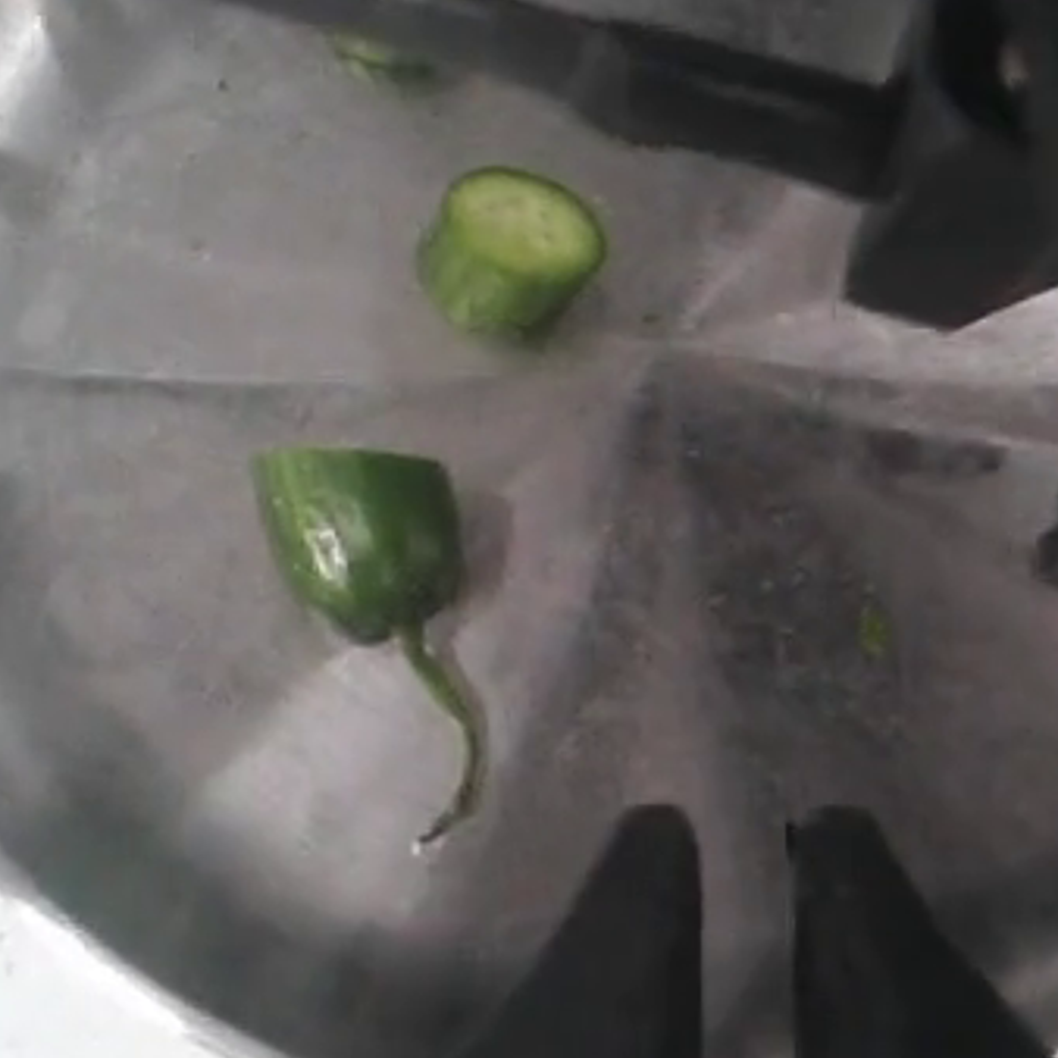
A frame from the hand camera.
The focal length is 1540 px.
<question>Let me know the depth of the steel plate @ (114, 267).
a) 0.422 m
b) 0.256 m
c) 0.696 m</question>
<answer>b</answer>
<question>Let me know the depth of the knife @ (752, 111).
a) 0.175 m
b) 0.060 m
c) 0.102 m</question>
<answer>a</answer>
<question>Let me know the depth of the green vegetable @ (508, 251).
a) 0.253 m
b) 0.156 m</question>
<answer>a</answer>
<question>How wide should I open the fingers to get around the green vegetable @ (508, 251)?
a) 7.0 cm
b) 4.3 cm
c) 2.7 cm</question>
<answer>c</answer>
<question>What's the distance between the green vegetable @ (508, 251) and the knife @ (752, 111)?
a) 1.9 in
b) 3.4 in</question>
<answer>b</answer>
